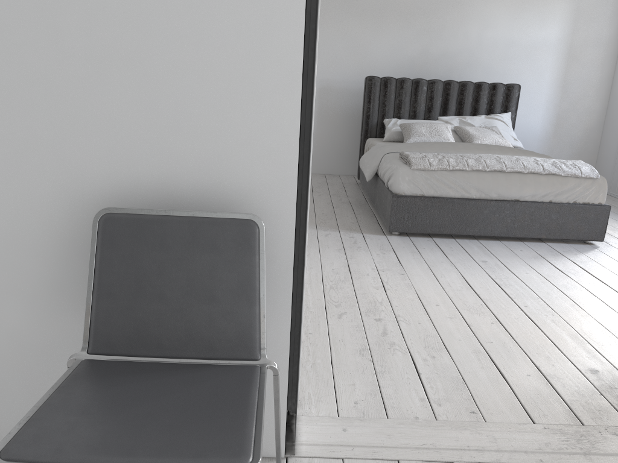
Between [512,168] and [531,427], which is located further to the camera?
[512,168]

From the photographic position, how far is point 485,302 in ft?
9.54

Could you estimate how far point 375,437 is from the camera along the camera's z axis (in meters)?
1.75

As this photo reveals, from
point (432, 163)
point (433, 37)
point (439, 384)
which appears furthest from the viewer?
point (433, 37)

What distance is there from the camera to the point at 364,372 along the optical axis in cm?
215

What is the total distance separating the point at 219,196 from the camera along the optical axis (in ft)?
4.64

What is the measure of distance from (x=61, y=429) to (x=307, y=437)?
900mm

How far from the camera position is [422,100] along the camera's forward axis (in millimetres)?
5738

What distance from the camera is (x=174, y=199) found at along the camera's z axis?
1.42 meters

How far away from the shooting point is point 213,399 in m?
1.15

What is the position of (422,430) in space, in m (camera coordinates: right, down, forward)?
(0.38, 0.68, 1.80)

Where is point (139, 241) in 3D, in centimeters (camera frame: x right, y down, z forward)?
(-41, 3, 131)

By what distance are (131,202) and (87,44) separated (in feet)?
1.32

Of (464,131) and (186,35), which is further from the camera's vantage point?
(464,131)

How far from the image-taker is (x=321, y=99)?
20.4 feet

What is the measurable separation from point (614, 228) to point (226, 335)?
172 inches

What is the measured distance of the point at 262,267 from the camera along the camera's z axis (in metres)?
1.33

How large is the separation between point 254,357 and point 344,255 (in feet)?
7.35

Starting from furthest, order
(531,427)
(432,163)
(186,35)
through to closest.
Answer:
(432,163) > (531,427) > (186,35)

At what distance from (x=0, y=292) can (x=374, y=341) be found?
59.6 inches

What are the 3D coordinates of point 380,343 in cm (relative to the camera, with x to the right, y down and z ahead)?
(32, 51, 239)

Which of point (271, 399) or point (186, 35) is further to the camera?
point (271, 399)

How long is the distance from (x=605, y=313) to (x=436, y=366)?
1219 mm
